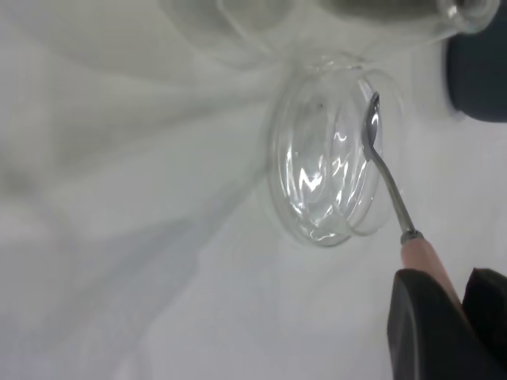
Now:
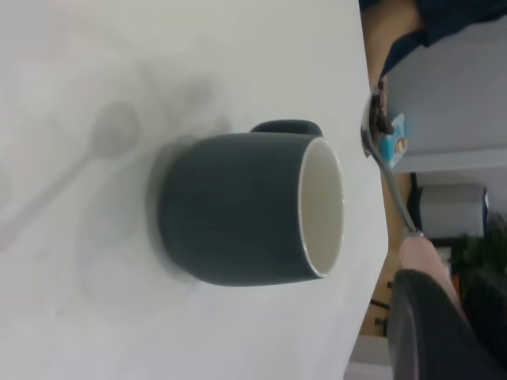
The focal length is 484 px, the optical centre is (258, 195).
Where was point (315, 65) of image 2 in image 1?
out of view
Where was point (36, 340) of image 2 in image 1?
[386, 111]
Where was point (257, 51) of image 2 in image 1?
out of view
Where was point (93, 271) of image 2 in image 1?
[412, 78]
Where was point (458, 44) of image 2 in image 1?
out of view
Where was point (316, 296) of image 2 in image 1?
out of view
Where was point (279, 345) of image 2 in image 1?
[487, 215]
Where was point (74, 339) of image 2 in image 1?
[400, 122]
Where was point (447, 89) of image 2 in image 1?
out of view
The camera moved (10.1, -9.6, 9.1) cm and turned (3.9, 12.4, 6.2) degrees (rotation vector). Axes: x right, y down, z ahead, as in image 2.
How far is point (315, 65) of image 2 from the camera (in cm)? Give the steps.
Match in image 1: out of view, so can't triangulate
Estimated depth: about 54.0 cm
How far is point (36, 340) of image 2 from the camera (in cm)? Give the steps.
Match in image 1: (386, 111)
Lens distortion: small
Corrected for the turn = (386, 111) rotated by (-3.9, -12.4, -6.2) degrees = (270, 139)
Shift in x = 270 - 36 = 234 px
Pixels from centre = 270 - 258 = 12 px
Depth = (focal length * move right - pixels from centre * move ahead) / shift = (484 * 10.1 - 12 * 9.1) / 234 = (4888.4 - 109.2) / 234 = 4779.2 / 234 = 20.4 cm
